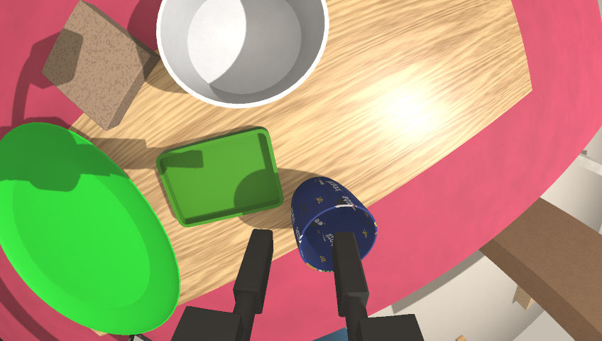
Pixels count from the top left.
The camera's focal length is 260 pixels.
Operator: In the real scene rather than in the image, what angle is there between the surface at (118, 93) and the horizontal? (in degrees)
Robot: approximately 0°
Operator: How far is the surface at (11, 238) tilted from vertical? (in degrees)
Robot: approximately 68°
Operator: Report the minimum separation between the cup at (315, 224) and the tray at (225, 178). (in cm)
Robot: approximately 0.7 centimeters
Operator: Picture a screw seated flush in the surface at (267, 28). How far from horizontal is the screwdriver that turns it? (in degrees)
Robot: approximately 90°
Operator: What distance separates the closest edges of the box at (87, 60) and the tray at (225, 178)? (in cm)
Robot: approximately 4.2 centimeters
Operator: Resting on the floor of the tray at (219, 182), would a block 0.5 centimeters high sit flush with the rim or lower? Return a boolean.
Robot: true
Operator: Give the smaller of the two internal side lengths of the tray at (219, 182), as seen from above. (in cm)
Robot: approximately 5.8 centimeters
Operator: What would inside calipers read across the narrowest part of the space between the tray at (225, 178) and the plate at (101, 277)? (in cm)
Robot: approximately 1.3 centimeters
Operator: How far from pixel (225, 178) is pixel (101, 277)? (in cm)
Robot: approximately 18.5 centimeters
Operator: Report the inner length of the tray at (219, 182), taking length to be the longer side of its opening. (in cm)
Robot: approximately 8.3 centimeters
